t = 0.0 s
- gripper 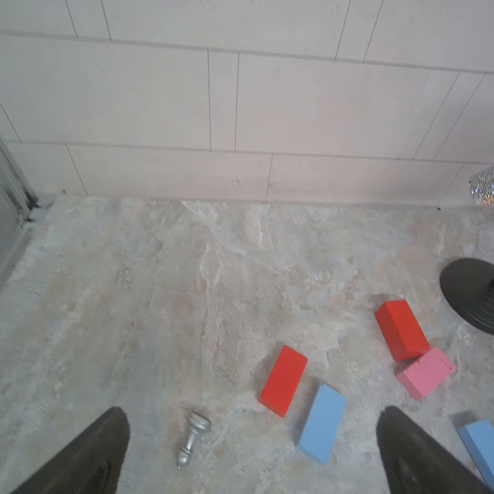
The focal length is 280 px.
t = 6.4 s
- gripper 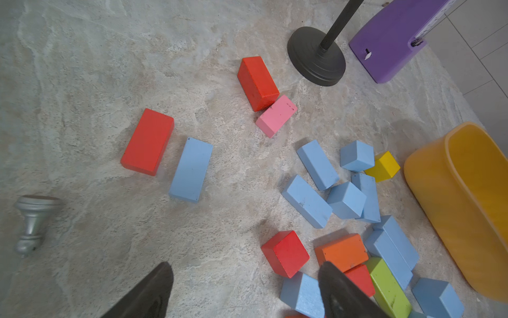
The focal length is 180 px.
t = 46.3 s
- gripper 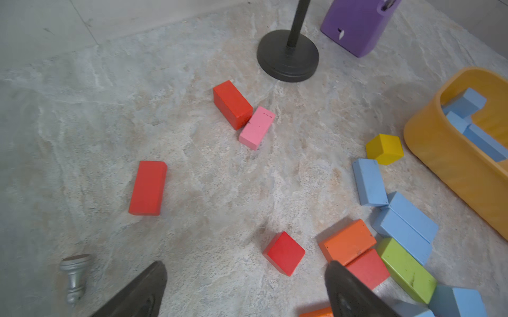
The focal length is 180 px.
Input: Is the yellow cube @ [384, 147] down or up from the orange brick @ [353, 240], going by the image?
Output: up
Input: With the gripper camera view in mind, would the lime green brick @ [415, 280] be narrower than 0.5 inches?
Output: no
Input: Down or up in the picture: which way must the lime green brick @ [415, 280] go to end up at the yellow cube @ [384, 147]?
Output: up
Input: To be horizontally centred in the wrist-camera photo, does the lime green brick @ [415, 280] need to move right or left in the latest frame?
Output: left
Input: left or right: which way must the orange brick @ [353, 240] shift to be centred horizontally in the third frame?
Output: left
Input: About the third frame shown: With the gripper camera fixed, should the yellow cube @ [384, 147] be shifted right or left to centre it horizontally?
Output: left
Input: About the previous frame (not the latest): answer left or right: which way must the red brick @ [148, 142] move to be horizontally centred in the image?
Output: right
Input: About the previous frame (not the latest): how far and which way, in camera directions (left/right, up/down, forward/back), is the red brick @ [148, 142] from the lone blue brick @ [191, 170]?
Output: left: 1.5 inches; up: 1.0 inches; back: 0.2 inches
